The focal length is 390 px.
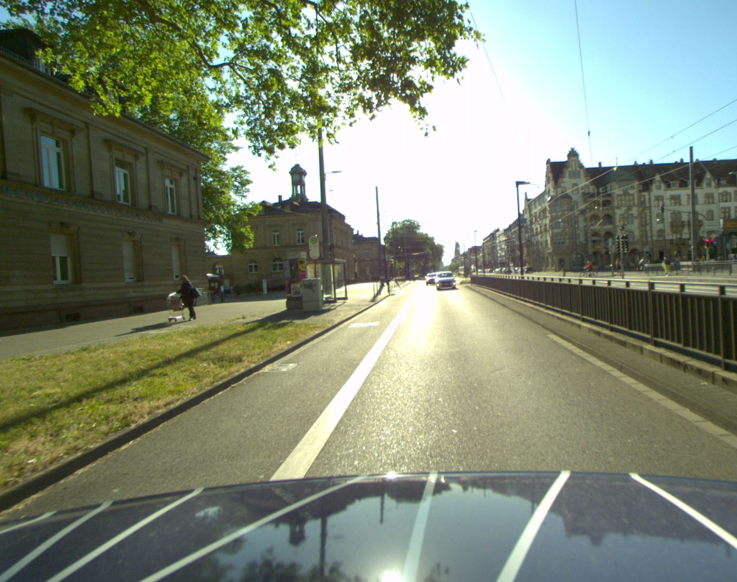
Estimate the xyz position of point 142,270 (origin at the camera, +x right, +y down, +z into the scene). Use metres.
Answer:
(-11.12, -1.08, 22.19)

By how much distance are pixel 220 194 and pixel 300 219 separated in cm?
2179

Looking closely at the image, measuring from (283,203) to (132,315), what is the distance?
36.2 m

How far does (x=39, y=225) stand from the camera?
17.1m

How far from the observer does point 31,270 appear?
55.2 ft

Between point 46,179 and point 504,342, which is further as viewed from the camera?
point 46,179

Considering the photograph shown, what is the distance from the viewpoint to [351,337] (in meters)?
11.1

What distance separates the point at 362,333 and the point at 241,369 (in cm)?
441

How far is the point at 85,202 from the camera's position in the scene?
18.9 metres

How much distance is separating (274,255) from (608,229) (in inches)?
2479

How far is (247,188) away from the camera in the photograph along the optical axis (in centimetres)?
3840

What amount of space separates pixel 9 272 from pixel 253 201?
936 inches

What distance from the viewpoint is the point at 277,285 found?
2124 inches

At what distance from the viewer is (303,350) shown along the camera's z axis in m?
9.49

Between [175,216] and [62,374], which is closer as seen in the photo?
[62,374]

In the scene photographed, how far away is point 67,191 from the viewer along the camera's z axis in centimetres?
1858

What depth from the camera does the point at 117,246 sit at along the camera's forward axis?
2074cm

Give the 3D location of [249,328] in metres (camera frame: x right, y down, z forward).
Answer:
(-3.63, 1.17, 13.45)

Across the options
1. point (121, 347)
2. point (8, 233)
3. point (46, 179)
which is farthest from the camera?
point (46, 179)

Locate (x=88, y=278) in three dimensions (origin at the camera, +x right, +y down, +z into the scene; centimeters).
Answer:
(-1170, -60, 1916)

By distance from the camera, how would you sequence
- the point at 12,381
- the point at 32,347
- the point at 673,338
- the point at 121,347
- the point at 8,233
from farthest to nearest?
the point at 8,233 > the point at 32,347 > the point at 121,347 > the point at 12,381 > the point at 673,338

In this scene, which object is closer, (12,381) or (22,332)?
(12,381)

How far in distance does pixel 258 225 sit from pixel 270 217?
1.86 meters
